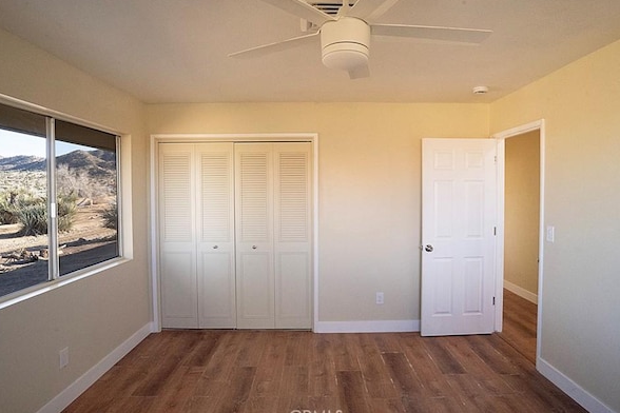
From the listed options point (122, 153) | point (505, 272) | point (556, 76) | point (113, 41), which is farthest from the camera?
point (505, 272)

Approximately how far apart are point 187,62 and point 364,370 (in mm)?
2743

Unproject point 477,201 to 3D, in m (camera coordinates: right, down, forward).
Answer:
(1.70, -0.05, 3.07)

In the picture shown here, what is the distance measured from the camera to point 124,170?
117 inches

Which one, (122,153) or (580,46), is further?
(122,153)

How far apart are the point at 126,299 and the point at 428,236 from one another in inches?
116

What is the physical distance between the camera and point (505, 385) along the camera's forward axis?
232 cm

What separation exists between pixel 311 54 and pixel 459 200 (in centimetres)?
206

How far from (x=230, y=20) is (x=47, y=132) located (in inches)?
61.8

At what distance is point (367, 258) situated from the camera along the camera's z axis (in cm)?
321

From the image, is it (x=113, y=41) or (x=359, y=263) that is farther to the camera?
(x=359, y=263)

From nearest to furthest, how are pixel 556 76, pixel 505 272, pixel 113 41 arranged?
pixel 113 41, pixel 556 76, pixel 505 272

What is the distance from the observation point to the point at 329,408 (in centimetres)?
210

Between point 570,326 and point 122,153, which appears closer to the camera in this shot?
point 570,326

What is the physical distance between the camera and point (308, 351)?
287 centimetres

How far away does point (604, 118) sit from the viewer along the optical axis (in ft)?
6.24

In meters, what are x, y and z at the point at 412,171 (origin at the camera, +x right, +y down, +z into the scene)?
(1.08, -0.37, 3.19)

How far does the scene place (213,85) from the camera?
266cm

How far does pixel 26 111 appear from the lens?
1998mm

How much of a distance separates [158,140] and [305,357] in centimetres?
263

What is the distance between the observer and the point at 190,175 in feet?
10.7

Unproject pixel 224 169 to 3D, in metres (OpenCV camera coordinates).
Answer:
(-0.91, -0.40, 3.26)

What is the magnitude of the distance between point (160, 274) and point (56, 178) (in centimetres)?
146
